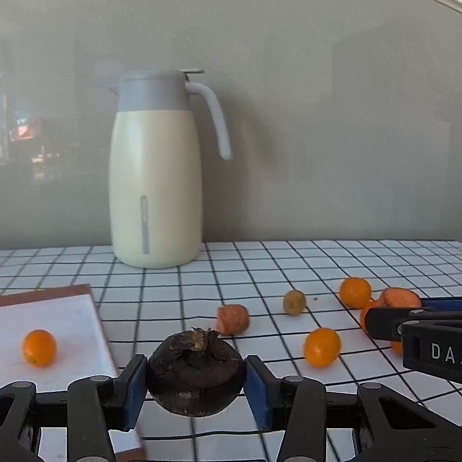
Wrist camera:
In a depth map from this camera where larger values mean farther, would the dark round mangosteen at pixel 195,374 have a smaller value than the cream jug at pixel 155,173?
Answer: Yes.
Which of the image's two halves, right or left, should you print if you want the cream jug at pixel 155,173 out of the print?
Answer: Right.
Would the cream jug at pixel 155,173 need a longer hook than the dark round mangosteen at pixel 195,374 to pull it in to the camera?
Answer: Yes.
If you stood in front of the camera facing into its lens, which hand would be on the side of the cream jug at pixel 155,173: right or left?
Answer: Right.
